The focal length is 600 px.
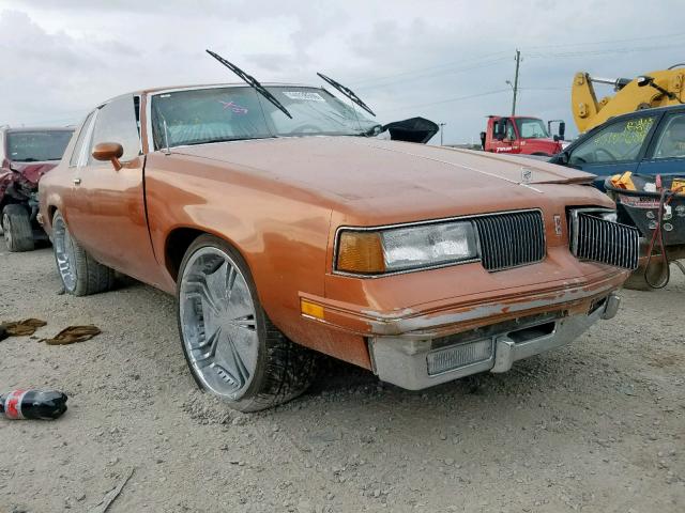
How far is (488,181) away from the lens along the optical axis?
254cm

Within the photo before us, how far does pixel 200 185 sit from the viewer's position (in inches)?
108

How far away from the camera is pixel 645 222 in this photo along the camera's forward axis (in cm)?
438

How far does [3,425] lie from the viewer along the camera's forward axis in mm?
2742

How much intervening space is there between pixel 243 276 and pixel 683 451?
189cm

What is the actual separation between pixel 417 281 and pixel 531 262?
59 centimetres

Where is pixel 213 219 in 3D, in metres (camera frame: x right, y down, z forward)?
(-0.56, -0.16, 2.61)

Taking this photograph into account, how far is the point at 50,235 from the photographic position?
5.38 meters

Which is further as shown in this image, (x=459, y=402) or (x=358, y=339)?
(x=459, y=402)

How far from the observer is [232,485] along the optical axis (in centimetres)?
222

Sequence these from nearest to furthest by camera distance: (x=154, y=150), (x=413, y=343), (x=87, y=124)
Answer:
1. (x=413, y=343)
2. (x=154, y=150)
3. (x=87, y=124)

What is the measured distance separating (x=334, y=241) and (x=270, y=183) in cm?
48

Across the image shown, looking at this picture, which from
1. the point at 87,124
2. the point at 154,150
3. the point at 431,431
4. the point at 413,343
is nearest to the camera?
the point at 413,343

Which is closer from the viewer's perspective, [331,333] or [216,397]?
[331,333]

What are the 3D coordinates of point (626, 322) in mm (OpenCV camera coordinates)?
(1908, 442, 4012)

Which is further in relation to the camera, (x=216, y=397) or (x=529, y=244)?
(x=216, y=397)

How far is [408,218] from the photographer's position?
83.0 inches

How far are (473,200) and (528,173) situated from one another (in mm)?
575

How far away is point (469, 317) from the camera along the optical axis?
80.0 inches

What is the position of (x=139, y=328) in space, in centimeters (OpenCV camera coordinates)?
(-139, 49, 409)

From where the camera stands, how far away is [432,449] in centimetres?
243

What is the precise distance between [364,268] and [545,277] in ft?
2.41

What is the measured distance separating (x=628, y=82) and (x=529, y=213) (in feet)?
31.5
